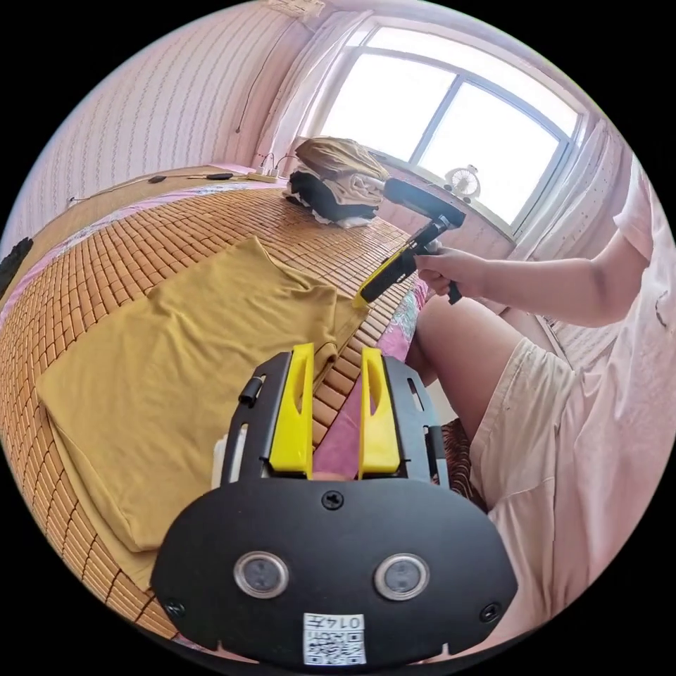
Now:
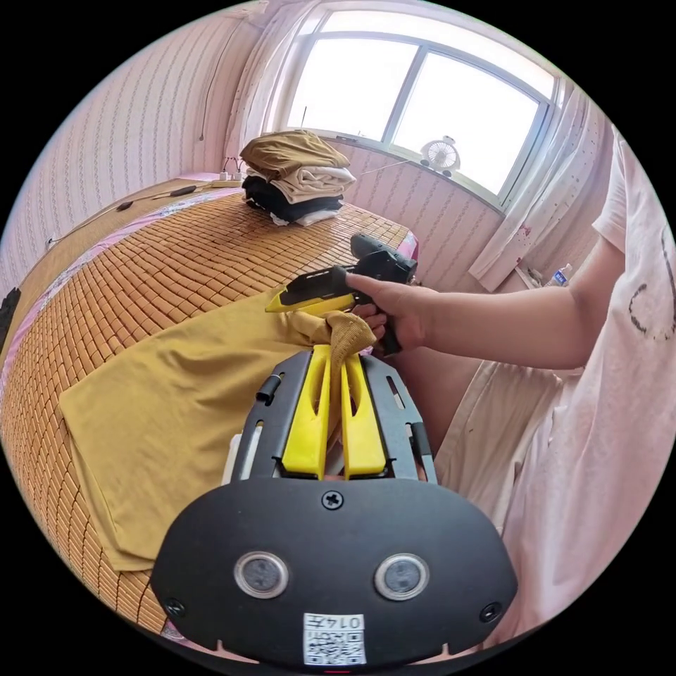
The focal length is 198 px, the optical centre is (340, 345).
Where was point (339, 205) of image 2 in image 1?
[373, 215]
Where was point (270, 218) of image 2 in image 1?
[311, 215]
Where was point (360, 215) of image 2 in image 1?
[388, 228]
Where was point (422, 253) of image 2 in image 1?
hidden
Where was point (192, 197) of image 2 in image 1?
[229, 183]
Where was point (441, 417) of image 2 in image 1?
[480, 398]
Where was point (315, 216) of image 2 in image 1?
[353, 221]
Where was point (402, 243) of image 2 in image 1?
hidden
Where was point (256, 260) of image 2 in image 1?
[307, 247]
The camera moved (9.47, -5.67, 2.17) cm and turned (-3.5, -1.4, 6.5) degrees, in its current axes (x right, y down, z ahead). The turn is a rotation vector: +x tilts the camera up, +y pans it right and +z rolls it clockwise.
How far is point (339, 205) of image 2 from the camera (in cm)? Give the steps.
In image 1: (373, 215)
Lens distortion: too large to triangulate
Estimated depth ≈ 67.2 cm
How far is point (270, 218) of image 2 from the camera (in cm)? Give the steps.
In image 1: (311, 215)
Lens distortion: too large to triangulate
Estimated depth ≈ 56.6 cm
